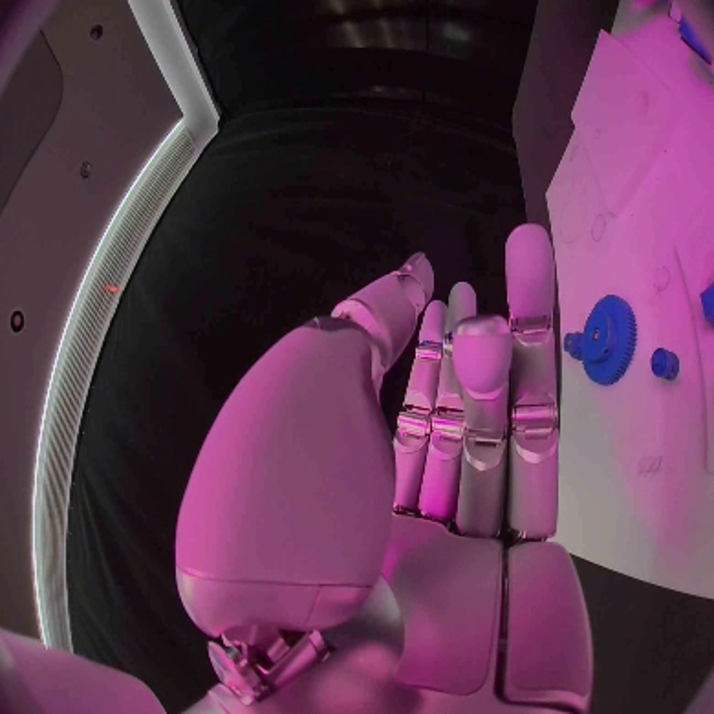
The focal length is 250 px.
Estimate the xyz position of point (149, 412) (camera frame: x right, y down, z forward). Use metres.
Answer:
(-0.785, 0.159, 0.734)

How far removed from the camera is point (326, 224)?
2.688 ft

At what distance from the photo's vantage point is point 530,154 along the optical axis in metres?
0.340

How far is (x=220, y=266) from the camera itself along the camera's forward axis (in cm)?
86.9

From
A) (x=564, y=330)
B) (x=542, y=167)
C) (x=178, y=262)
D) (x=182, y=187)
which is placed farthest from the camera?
(x=182, y=187)

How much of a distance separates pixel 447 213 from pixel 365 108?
754 mm

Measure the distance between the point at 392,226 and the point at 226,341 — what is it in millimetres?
623

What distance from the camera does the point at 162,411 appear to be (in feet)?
2.381

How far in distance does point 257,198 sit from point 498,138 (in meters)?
1.092

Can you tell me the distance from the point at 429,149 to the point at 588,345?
3.240 ft

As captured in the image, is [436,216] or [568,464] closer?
[568,464]

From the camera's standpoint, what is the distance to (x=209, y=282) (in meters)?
0.855

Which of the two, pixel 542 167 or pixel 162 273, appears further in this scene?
pixel 162 273

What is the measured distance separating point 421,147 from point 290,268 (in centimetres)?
67.6

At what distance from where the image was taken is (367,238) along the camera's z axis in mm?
766

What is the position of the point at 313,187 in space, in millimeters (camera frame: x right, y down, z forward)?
(-175, -542, 899)

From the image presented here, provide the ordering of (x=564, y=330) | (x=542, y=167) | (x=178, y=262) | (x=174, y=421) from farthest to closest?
(x=178, y=262), (x=174, y=421), (x=542, y=167), (x=564, y=330)

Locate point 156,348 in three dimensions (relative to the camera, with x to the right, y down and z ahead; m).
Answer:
(-0.815, -0.034, 0.818)

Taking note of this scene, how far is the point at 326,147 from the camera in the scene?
0.980 metres

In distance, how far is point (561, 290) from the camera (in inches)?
9.04

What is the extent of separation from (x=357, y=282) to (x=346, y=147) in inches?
24.22

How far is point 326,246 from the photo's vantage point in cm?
78.7

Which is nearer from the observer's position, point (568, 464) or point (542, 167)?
point (568, 464)
